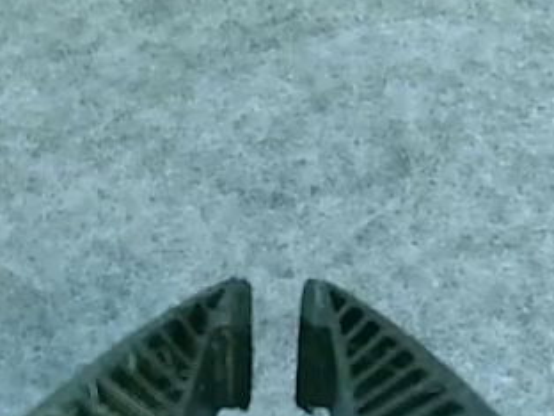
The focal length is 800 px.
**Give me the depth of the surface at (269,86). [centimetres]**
Approximately 19.0 centimetres.

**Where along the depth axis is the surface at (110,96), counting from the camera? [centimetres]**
Approximately 18.9 centimetres.

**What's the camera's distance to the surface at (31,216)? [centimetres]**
Approximately 17.8 centimetres.

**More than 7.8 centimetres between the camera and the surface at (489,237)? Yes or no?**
Yes.

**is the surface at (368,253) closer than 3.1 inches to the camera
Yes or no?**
No.

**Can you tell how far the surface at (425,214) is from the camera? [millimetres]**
Approximately 177 millimetres.

